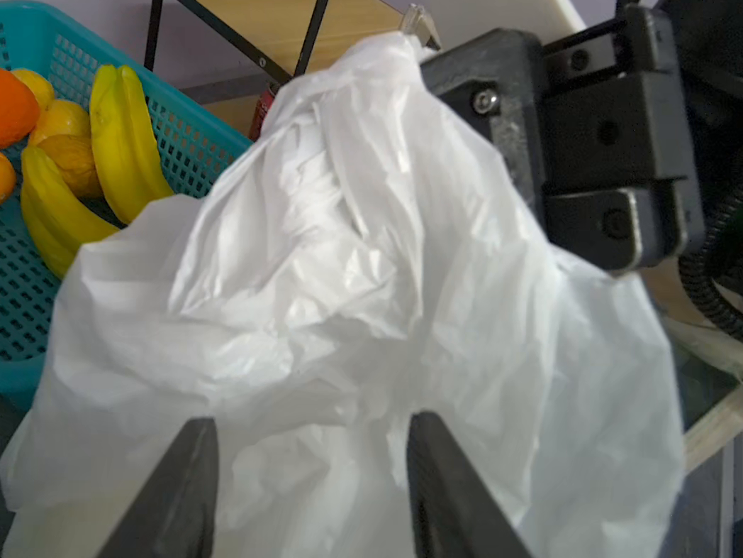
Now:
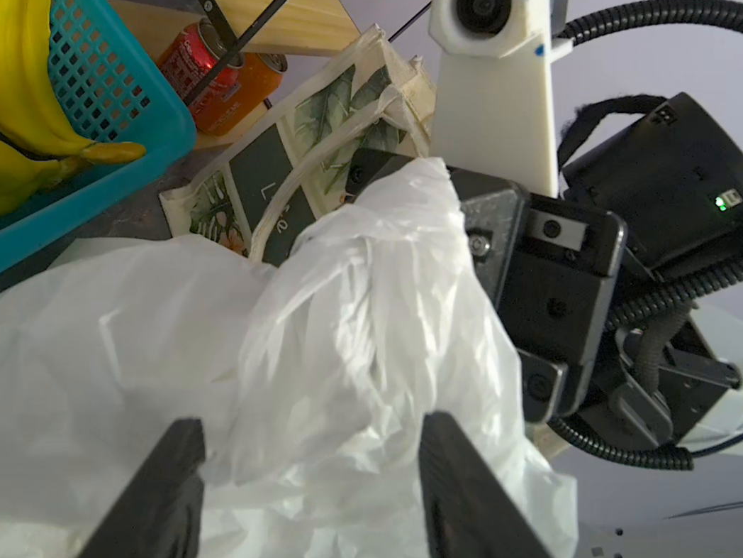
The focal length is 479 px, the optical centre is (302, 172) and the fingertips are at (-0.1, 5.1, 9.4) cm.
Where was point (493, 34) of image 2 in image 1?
out of view
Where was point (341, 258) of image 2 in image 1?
[287, 123]
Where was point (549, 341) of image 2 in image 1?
[612, 171]
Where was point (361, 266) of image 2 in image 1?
[310, 125]
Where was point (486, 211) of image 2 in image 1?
[475, 62]
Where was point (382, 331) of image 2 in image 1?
[345, 176]
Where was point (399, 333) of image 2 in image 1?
[358, 169]
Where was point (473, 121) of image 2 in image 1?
[465, 3]
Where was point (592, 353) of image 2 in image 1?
[676, 169]
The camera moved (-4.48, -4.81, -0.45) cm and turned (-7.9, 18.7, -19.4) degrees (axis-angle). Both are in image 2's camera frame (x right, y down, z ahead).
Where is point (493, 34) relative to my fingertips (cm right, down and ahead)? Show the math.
Match in image 1: out of view, so can't triangulate
Estimated depth: about 16.2 cm
Right of the camera: about 6.4 cm
Down from the camera: about -4.4 cm
Offset = (right, down, depth) - fingertips = (6.4, -4.4, 16.2) - (-0.1, 5.1, 9.4) = (6.5, -9.5, 6.8) cm
Is that point where the fingertips would close? no
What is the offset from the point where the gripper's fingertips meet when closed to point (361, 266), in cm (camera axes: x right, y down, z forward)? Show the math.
Match in image 1: (310, 125)
Lens distortion: small
Without the rotation = (310, 125) rotated by (7.9, -18.7, 19.4) degrees = (178, 32)
Shift in y = 32 - 266 = -234 px
Pixels from centre = 32 - 172 = -140 px
Depth = (focal length * move down - pixels from centre * move ahead) / shift = (479 * (-4.81) - (-140) * (-0.45)) / (-234) = (-2303.99 - 63) / (-234) = -2366.99 / (-234) = 10.1 cm
Right of the camera = (x - centre x) * depth / focal length = (361 - 302) * 10.1 / 479 = 1.2 cm
Down from the camera = (y - centre y) * depth / focal length = (266 - 172) * 10.1 / 479 = 2.0 cm
Offset = (right, down, depth) - fingertips = (1.2, 2.0, 10.1) - (-0.1, 5.1, 9.4) = (1.3, -3.1, 0.7) cm
Is that point where the fingertips would close? no
